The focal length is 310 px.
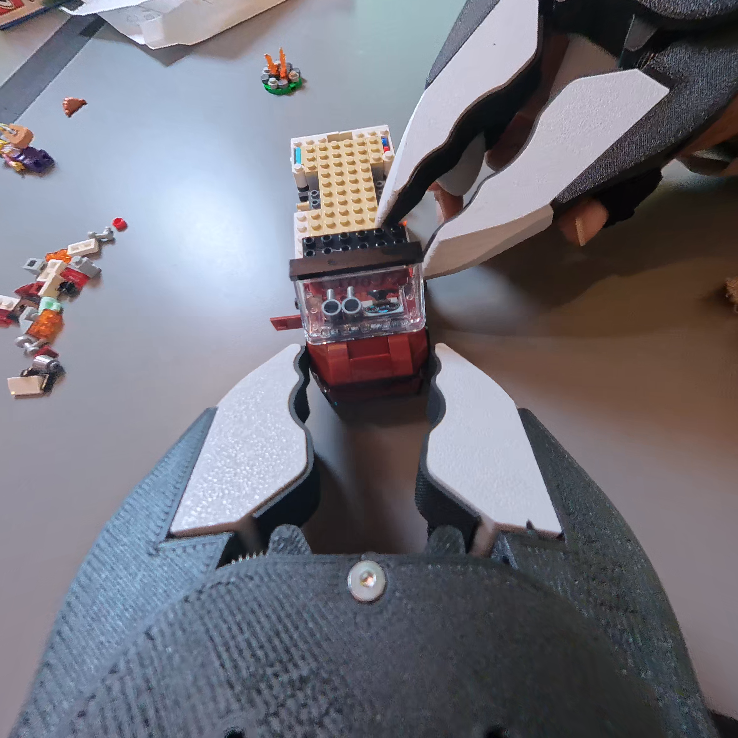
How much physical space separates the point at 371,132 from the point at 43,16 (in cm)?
44.3

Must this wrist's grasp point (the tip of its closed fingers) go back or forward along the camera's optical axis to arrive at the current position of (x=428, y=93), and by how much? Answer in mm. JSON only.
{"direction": "back", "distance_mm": 18}

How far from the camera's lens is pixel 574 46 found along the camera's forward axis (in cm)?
11.9

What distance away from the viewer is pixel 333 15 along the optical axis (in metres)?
0.297

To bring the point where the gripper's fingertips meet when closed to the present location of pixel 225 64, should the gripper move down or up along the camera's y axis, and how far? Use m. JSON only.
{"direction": "up", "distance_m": 0.263}

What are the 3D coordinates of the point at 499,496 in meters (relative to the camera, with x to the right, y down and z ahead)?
(0.028, 0.028, 0.067)

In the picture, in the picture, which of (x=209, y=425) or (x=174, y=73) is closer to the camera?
(x=209, y=425)

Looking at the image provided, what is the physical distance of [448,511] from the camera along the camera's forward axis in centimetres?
6.9

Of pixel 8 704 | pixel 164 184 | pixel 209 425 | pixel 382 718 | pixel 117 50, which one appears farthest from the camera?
pixel 117 50

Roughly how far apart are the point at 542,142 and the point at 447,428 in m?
0.107

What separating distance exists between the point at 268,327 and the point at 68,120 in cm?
28.1

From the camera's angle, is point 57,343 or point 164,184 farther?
point 164,184

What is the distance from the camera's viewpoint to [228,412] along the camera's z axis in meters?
0.089

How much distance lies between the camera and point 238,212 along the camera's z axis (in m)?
0.208

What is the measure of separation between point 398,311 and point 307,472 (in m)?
0.075

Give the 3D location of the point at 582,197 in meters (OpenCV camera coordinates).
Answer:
(0.073, -0.059, 0.106)

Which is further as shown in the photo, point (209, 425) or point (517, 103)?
point (517, 103)

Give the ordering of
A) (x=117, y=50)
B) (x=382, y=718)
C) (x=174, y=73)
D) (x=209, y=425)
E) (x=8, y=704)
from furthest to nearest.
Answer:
(x=117, y=50) > (x=174, y=73) > (x=8, y=704) > (x=209, y=425) > (x=382, y=718)

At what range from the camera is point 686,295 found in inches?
6.49

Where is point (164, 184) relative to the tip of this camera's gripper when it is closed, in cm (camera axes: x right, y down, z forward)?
(-14.7, -12.4, 7.8)

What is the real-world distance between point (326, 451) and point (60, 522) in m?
0.124

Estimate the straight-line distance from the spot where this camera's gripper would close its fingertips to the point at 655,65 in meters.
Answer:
0.132

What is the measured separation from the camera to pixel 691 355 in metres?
0.153

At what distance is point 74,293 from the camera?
189 millimetres

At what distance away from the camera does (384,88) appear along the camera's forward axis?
249mm

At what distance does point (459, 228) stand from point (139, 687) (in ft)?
0.467

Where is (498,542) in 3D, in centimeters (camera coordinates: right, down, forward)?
(2.6, 3.4, 6.1)
